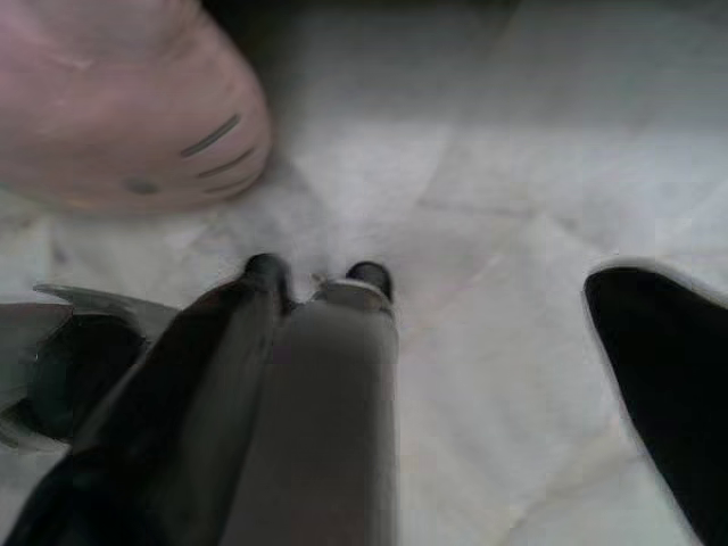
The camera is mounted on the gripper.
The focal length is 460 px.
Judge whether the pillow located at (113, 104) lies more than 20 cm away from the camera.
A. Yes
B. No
A
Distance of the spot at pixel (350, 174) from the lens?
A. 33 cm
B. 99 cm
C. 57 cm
C
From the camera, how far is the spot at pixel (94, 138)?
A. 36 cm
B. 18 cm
A
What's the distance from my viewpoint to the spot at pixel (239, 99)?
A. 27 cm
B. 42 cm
B
